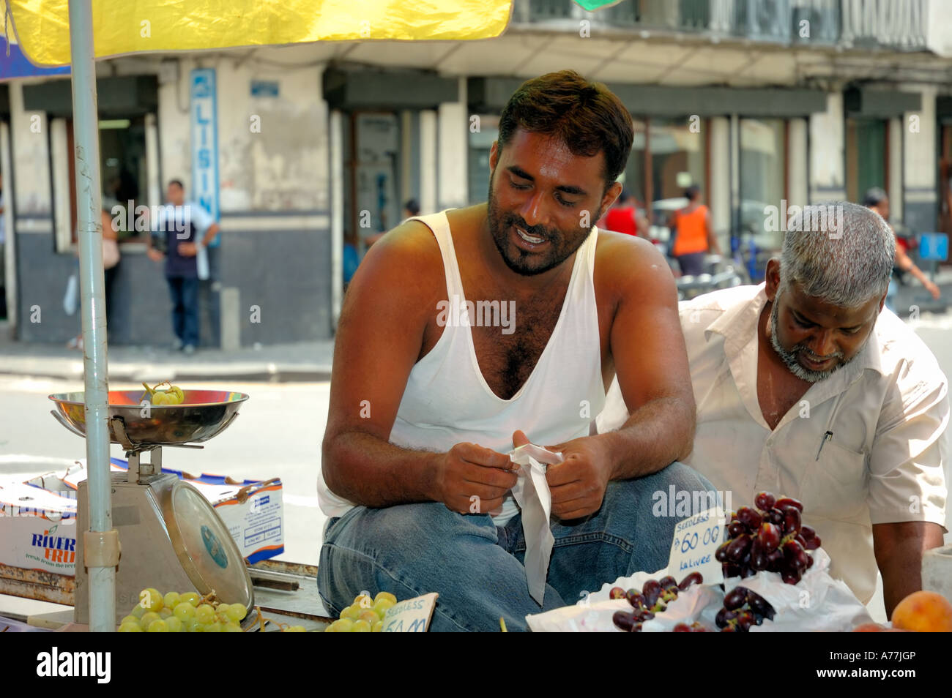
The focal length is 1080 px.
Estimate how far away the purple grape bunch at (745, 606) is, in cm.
176.4
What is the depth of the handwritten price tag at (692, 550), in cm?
190.8
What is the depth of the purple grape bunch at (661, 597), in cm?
185.2
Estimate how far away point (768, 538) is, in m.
1.811
